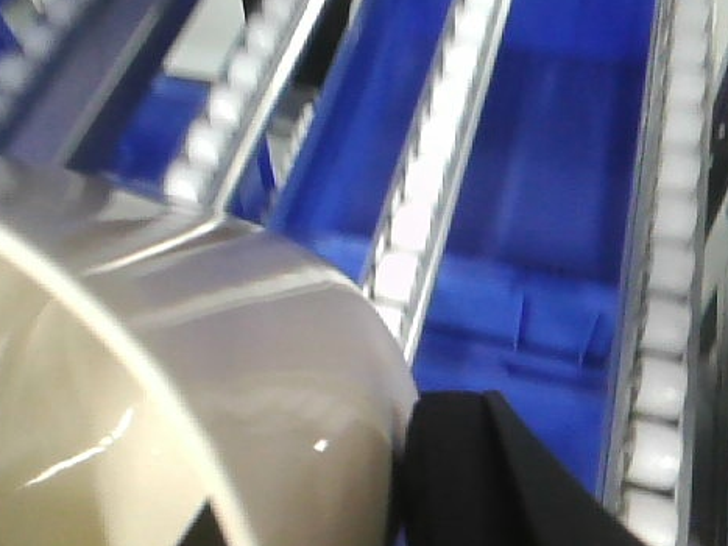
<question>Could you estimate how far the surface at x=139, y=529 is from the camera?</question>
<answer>~0.156 m</answer>
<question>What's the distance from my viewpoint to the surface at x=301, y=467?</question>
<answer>~0.081 m</answer>
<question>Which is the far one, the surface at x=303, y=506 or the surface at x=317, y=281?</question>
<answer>the surface at x=317, y=281</answer>
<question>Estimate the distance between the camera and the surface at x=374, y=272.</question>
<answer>~0.451 m</answer>
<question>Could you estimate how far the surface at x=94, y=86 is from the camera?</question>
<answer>~0.511 m</answer>
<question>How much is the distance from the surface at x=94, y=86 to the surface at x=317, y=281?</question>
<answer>~0.448 m</answer>
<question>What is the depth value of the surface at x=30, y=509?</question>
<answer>~0.157 m</answer>
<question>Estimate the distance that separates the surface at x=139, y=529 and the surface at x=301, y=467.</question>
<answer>~0.089 m</answer>
